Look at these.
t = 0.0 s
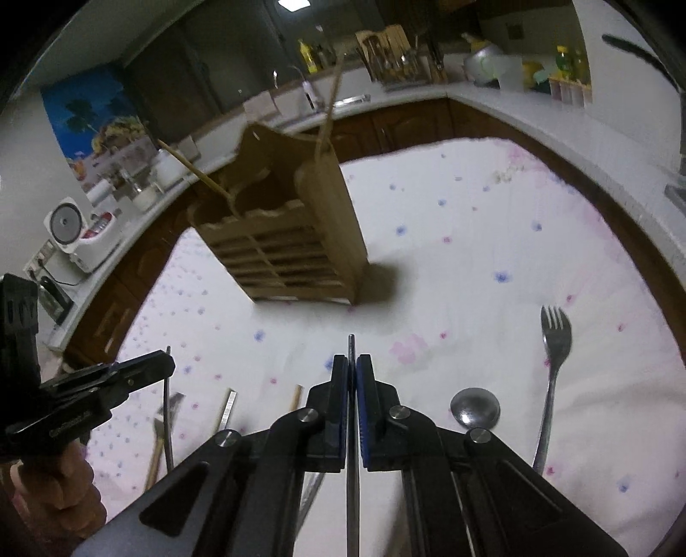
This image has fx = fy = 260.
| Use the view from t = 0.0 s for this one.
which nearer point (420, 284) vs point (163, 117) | point (420, 284) |
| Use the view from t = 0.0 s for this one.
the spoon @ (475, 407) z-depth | 15.6cm |
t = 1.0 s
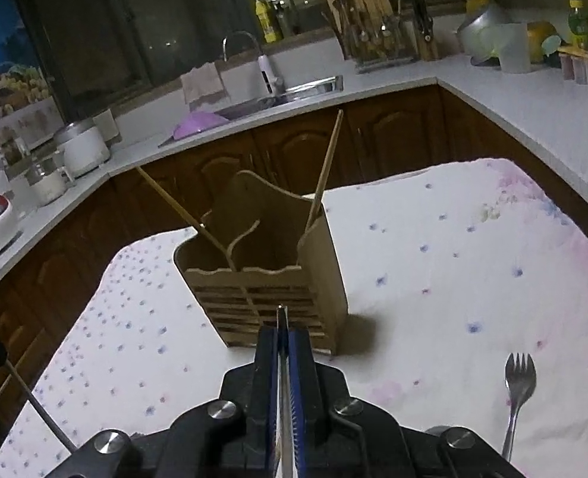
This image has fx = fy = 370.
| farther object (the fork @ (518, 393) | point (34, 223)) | point (34, 223) |
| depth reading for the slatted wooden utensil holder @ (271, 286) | 33.5cm |
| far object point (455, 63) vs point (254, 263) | point (455, 63) |
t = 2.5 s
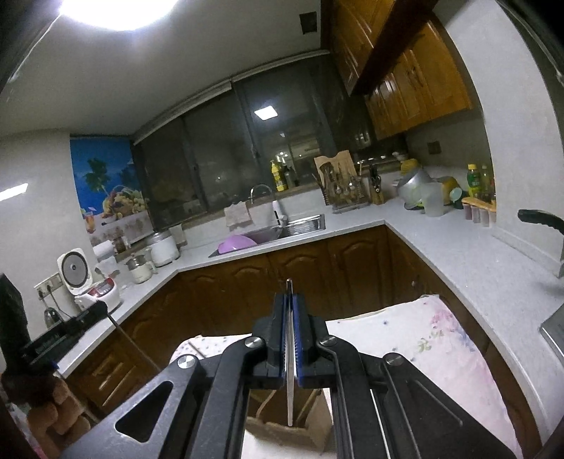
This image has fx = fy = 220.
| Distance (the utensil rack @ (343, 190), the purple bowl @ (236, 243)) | 84.6cm |
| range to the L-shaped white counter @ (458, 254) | 53.8cm |
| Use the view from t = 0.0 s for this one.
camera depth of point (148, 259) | 96.6cm |
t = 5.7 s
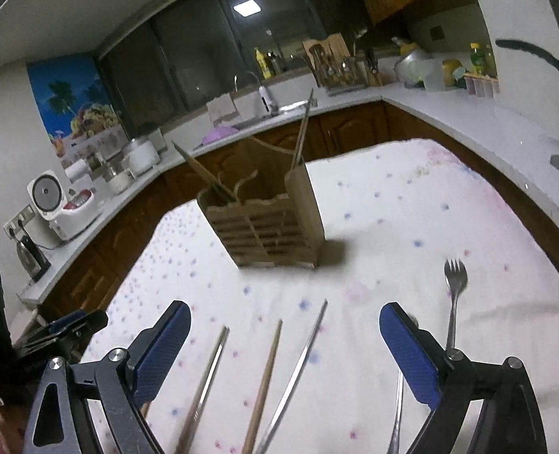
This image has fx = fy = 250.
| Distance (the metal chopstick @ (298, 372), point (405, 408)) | 11.5cm |
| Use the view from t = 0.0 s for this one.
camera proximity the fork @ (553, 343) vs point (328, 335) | the fork @ (553, 343) |
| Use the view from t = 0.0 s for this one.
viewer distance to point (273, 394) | 21.6cm |
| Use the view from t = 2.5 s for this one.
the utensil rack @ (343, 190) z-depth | 145.6cm |
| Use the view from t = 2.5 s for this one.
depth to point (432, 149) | 115.1cm |
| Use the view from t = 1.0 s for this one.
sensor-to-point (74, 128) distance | 157.3cm |
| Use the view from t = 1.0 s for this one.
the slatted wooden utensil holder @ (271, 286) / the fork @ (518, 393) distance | 24.5cm |
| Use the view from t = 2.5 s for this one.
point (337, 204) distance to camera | 150.0cm |
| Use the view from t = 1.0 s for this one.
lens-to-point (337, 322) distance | 37.4cm |
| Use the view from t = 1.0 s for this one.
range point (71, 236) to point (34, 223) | 18.7cm |
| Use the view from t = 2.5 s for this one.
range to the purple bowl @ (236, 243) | 153.0cm |
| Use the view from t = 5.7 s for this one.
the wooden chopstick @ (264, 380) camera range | 22.4cm |
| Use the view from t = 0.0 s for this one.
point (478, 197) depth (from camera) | 31.0cm |
